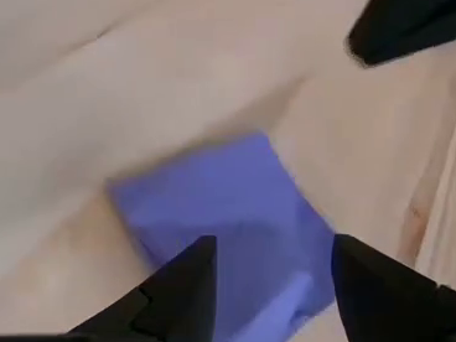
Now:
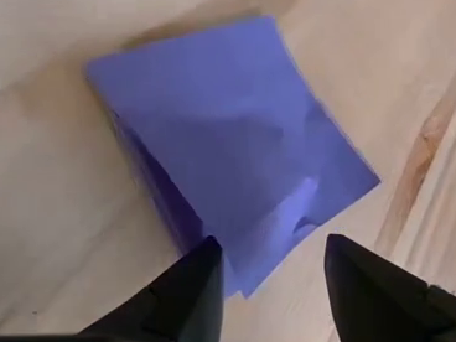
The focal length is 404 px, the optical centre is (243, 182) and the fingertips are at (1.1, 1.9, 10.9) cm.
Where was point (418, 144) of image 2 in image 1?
[409, 217]
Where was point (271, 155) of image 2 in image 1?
[267, 254]
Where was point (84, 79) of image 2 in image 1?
[110, 202]
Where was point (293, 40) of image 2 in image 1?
[283, 149]
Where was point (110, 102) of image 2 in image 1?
[130, 217]
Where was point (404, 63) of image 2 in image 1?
[384, 152]
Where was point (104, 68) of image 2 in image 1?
[126, 189]
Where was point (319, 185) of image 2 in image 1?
[311, 277]
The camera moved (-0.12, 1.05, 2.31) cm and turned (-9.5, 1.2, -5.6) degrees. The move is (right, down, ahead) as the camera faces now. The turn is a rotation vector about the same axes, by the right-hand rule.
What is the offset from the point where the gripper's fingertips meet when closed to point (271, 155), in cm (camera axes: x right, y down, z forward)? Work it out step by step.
Match in image 1: (267, 254)
Lens distortion: small
Without the rotation = (267, 254) rotated by (9.5, -1.2, 5.6) degrees = (254, 188)
Disparity in y = 188 - 155 = 33 px
Pixels from centre = 188 - 182 = 6 px
Depth = (focal length * move down - pixels from centre * move ahead) / disparity = (404 * 1.05 - 6 * 2.31) / 33 = (424.2 - 13.86) / 33 = 410.34 / 33 = 12.4 cm
Right of the camera = (x - centre x) * depth / focal length = (271 - 243) * 12.4 / 404 = 0.9 cm
Down from the camera = (y - centre y) * depth / focal length = (155 - 182) * 12.4 / 404 = -0.8 cm
From the fingertips = (right, down, depth) - fingertips = (0.9, -0.8, 12.4) - (1.1, 1.9, 10.9) = (-0.2, -2.7, 1.5) cm
Would closing now pinch that exact spot? no
